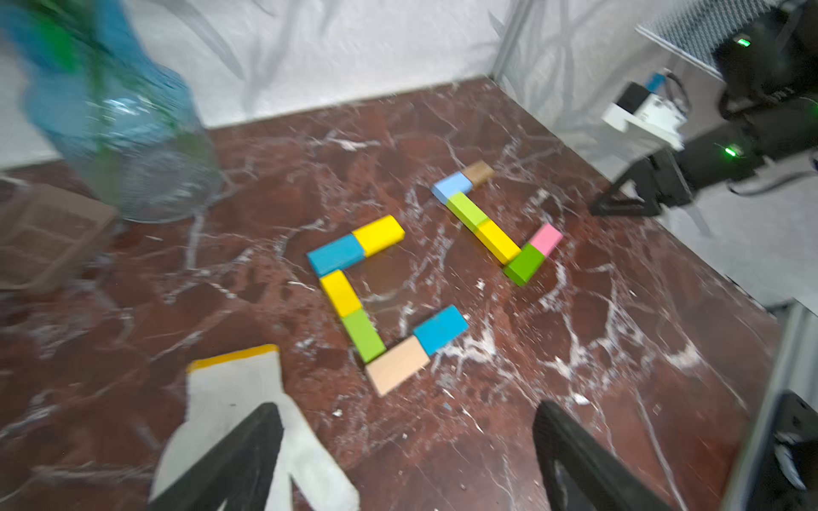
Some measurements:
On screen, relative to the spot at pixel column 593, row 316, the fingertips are lower.
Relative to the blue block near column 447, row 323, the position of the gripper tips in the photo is lower.
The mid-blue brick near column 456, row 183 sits 39 cm from the gripper's fingertips.
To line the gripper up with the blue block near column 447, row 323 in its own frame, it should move 5 cm right and 12 cm down.
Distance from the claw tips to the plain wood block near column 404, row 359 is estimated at 20 cm.
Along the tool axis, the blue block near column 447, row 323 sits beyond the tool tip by 19 cm.
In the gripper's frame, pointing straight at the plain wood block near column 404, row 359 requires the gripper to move down.
